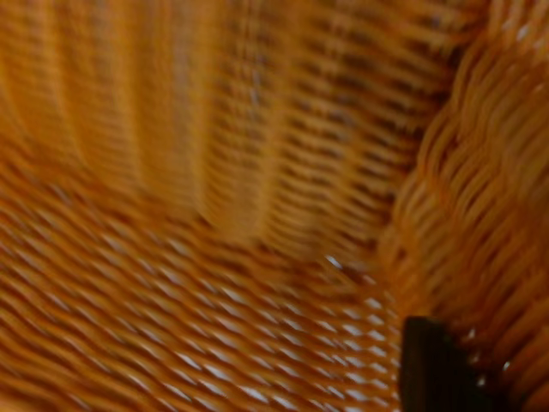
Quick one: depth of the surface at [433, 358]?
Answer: 103 mm
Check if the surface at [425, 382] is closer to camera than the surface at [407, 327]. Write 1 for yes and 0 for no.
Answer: 1
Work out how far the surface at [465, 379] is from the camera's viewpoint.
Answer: 95 mm
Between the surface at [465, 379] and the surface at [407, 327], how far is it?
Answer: 28 mm
